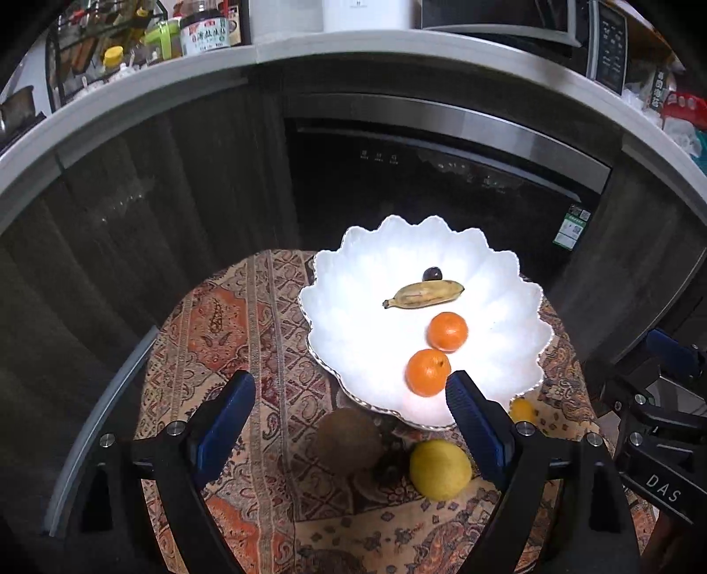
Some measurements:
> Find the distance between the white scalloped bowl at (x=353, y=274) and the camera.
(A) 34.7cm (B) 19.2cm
A
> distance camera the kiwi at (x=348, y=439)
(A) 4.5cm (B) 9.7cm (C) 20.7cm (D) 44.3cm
C
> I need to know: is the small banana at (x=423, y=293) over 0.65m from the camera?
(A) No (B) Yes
A
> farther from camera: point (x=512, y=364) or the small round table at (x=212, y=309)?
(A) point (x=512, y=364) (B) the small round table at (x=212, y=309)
B
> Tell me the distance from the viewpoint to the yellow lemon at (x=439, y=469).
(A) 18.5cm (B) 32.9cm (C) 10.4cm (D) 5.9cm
A
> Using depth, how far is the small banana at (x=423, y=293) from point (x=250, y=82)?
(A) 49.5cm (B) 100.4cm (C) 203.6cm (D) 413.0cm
A
